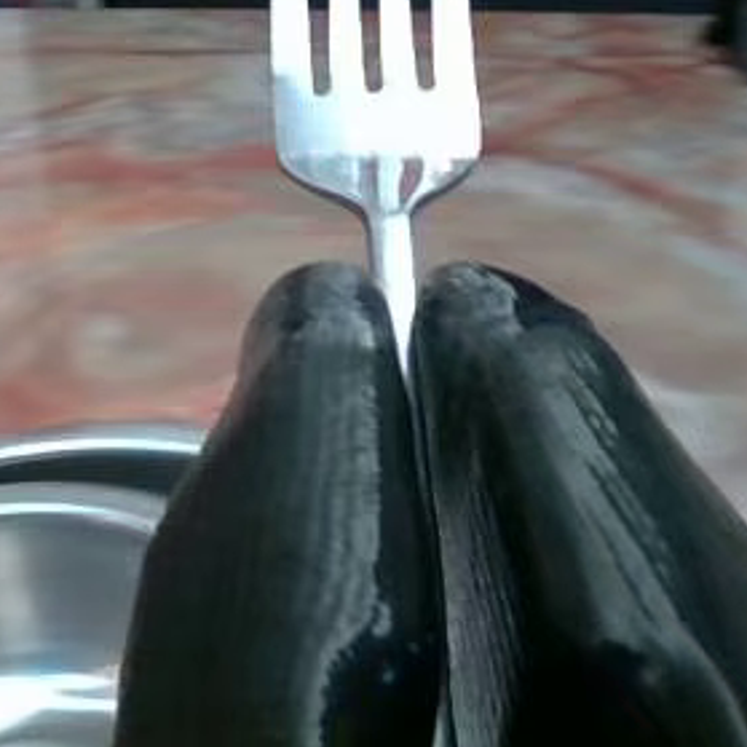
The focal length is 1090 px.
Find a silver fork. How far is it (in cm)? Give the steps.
Location: (389, 148)
Edges: (273, 99), (475, 80)
Size in the image = sqrt((475 - 273)**2 + (99 - 80)**2) = 203 px
True size ~ 2.3 cm
Depth = focal length * true size / size in the image = 1090 * 2.3 / 203 = 12.3 cm
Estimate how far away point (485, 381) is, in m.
0.07
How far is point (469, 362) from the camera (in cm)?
7.8
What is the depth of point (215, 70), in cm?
71.1
